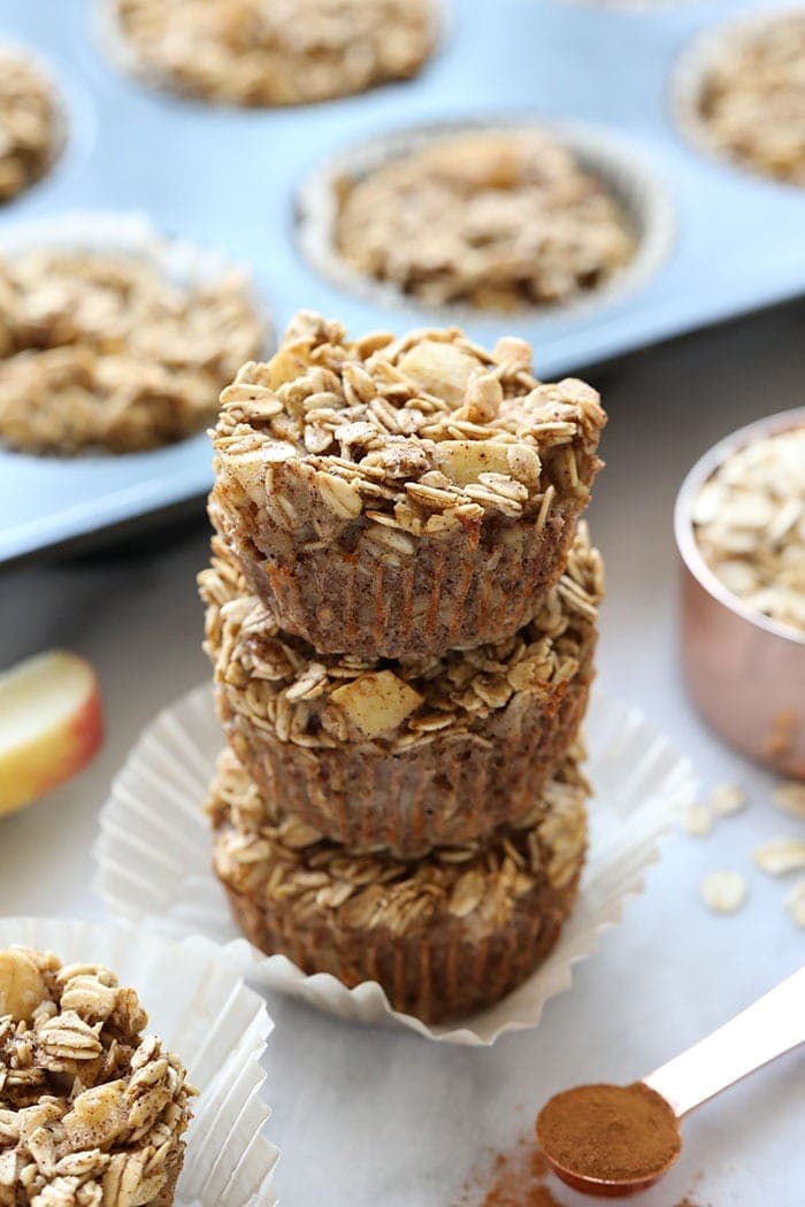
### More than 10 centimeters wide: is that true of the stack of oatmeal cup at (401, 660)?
no

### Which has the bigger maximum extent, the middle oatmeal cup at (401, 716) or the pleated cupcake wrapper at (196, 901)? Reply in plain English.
Between the middle oatmeal cup at (401, 716) and the pleated cupcake wrapper at (196, 901), the physically larger object is the pleated cupcake wrapper.

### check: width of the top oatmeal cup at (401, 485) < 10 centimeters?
yes

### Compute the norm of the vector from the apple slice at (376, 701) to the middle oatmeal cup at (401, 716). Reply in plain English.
The real-world distance between the apple slice at (376, 701) and the middle oatmeal cup at (401, 716) is approximately 0.6 centimeters.

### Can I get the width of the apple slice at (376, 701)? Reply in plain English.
Measured across, the apple slice at (376, 701) comes to 1.5 centimeters.

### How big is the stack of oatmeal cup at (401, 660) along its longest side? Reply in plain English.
The overall length of the stack of oatmeal cup at (401, 660) works out to 11.9 centimeters.

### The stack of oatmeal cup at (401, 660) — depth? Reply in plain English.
From the viewpoint of this photo, the stack of oatmeal cup at (401, 660) is 39.7 centimeters away.

